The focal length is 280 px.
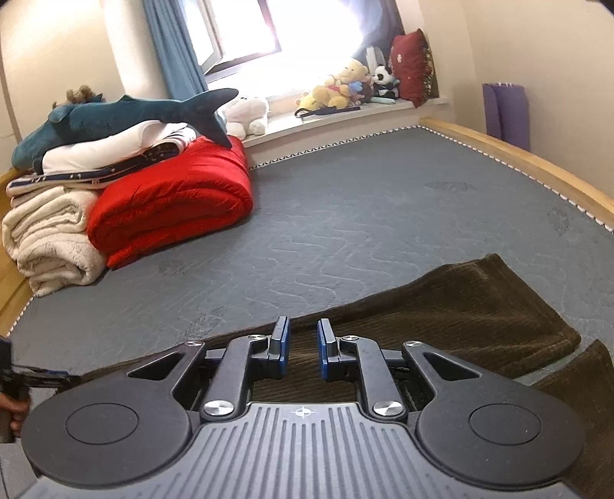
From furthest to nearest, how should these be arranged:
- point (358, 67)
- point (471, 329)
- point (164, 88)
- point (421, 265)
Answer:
point (164, 88) > point (358, 67) > point (421, 265) > point (471, 329)

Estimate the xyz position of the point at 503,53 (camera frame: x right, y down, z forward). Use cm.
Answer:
(90.9, -91.9, 80.3)

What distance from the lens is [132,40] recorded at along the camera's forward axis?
1056 millimetres

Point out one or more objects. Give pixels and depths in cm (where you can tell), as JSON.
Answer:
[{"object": "grey mattress", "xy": [345, 215], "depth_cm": 71.3}, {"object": "wooden bed rail", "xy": [537, 169], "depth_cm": 56.9}, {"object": "folded red quilt", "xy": [172, 207], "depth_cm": 78.8}, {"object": "blue shark plush", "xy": [126, 115], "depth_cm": 78.5}, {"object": "rolled cream blanket", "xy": [50, 245]}]

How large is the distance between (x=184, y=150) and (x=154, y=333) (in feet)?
1.99

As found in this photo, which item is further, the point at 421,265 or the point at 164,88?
the point at 164,88

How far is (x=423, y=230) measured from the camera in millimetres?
568

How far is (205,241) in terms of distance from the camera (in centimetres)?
84.1

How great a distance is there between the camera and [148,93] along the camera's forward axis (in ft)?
4.15

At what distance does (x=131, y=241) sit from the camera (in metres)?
0.86

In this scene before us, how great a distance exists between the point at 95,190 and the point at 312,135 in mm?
970

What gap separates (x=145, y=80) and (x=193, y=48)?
428mm

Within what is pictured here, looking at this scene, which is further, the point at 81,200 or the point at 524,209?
the point at 81,200

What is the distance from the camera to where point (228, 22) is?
5.142 feet

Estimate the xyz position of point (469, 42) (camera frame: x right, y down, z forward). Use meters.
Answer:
(0.863, -1.109, 0.981)

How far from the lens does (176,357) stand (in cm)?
8.0

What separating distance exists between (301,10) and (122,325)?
7.167ft

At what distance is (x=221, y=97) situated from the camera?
0.77 meters
